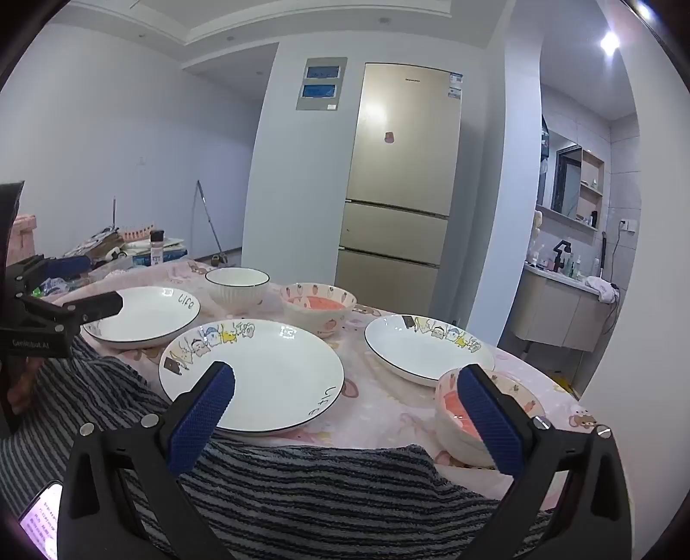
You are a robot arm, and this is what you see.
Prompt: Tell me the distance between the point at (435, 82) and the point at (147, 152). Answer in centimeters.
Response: around 261 centimeters

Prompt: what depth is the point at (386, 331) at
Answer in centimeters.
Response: around 43 centimeters

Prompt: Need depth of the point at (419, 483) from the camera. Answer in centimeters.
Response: around 14 centimeters

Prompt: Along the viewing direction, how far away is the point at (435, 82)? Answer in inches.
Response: around 39 inches

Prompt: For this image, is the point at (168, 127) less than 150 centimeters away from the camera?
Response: no

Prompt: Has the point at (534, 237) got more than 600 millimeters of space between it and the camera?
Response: yes

